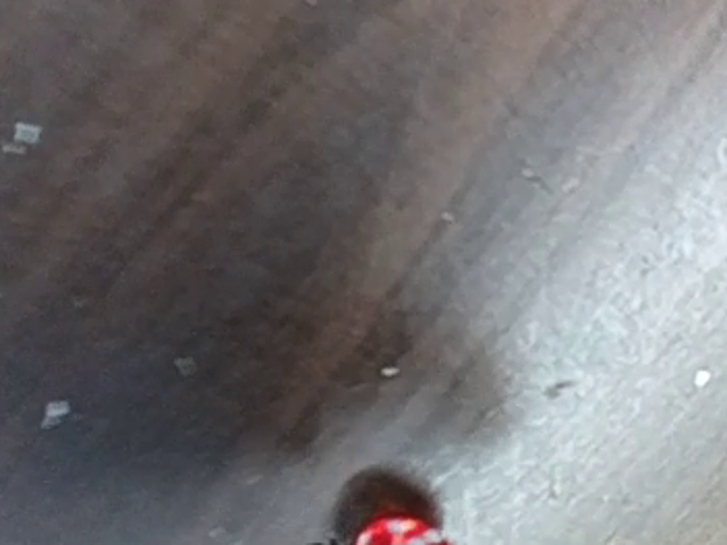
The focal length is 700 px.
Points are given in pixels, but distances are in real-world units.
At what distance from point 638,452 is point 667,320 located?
0.03m

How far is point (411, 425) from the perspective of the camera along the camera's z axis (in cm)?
11.7

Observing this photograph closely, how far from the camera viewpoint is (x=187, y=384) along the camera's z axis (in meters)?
0.11

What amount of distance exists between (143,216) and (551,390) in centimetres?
7.4

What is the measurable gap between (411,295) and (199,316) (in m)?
0.03

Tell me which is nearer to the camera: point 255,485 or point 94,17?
point 94,17

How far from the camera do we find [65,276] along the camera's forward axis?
4.28 inches

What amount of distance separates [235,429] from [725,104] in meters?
0.10

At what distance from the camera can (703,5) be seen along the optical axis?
10.0 centimetres

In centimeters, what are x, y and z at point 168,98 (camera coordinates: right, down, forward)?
(-3.0, -2.6, 10.2)

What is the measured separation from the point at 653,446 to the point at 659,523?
0.02 metres

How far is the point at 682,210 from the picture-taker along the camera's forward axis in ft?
0.36

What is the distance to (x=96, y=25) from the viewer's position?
99mm

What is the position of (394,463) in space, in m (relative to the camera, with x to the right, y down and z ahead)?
(0.005, 0.033, 0.119)

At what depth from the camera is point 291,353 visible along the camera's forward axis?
11.3cm

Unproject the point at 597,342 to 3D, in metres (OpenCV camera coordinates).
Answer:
(0.040, 0.012, 0.114)

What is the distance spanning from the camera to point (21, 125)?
0.10 metres

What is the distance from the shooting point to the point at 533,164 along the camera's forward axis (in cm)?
10.6

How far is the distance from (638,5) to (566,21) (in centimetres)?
1.3
